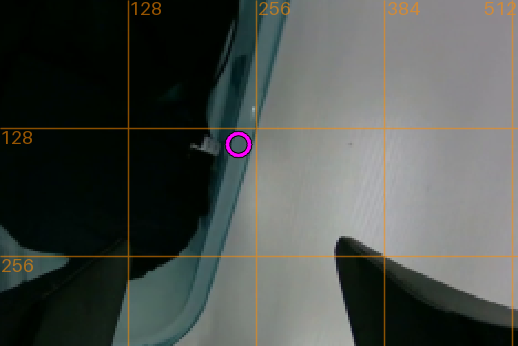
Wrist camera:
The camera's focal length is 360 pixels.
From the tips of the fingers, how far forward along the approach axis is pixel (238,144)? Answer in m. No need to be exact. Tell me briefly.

About 0.09 m, forward only.

